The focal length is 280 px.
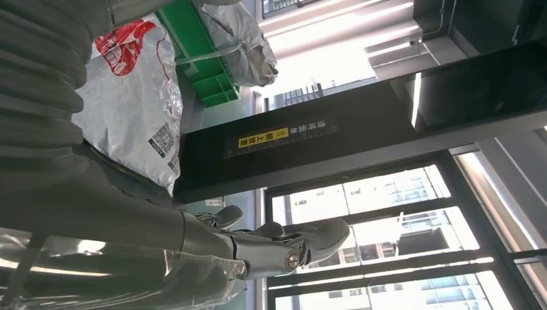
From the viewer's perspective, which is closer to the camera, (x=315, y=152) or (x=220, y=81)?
(x=315, y=152)

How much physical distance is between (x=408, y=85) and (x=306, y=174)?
0.222 m

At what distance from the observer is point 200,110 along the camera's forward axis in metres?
0.655

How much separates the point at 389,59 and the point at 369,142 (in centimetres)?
352.4

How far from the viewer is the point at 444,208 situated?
103.51 inches

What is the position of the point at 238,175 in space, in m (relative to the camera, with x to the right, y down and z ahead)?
(-0.054, 0.028, 0.452)

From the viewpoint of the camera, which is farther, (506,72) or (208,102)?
(208,102)

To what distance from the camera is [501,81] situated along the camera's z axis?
1.326 ft

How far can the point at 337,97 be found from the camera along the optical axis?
487mm

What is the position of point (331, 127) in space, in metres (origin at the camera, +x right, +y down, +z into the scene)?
(0.095, -0.051, 0.452)

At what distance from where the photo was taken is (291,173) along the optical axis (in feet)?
1.488

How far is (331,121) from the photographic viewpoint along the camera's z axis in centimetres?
45.9

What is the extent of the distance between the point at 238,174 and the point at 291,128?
0.119 meters

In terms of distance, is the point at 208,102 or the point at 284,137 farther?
the point at 208,102

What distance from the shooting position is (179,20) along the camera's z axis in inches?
22.13

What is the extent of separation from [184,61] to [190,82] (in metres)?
0.069

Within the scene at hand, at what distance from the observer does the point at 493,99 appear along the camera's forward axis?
0.391 m

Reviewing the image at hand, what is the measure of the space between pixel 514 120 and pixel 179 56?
0.615m

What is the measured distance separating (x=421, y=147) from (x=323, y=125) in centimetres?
15.0

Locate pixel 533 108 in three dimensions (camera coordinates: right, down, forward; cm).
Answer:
(34.8, -6.7, 36.7)

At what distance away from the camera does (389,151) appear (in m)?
0.408
